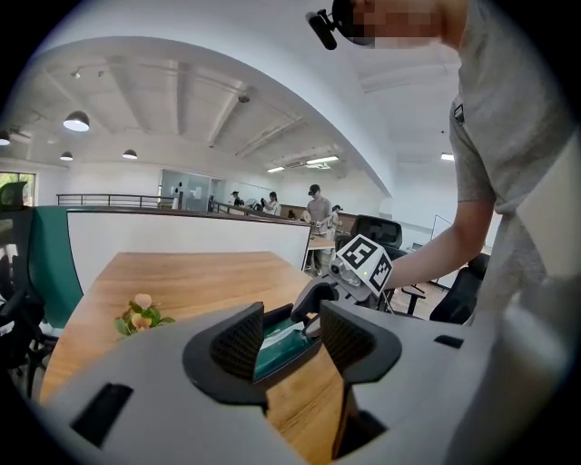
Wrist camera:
For the log: distance between the surface at [407, 224] and the surface at [403, 208]? Measure in feet.
Answer: 1.5
From where this photo was taken, how far away is the surface at [286, 288]? Measure in feet.
Answer: 2.0
I'd like the distance from the camera to the surface at [403, 208]. Measure in feet.
Answer: 10.5
The surface at [286, 288] and the surface at [311, 294]: distance? Measure in feet.
Answer: 1.2
With the surface at [407, 224] as zero, what's the depth of the surface at [260, 179]? Measure in feet.
Answer: 7.9
Quick one: depth of the surface at [253, 191]? Measure in feet.
Answer: 18.2
